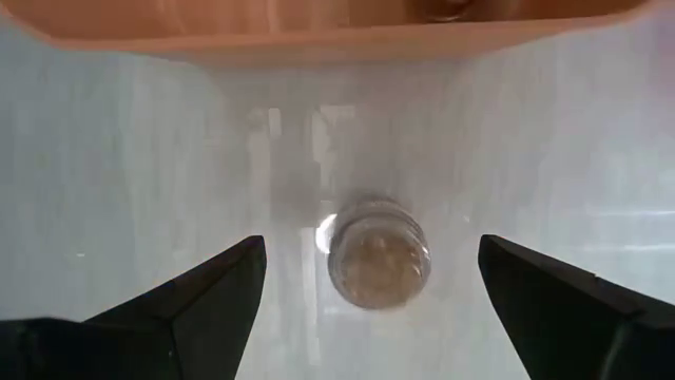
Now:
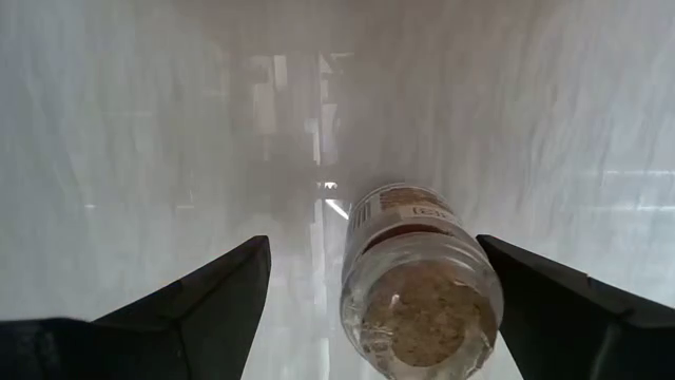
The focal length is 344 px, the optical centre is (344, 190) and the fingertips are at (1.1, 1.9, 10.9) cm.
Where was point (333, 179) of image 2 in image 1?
[327, 199]
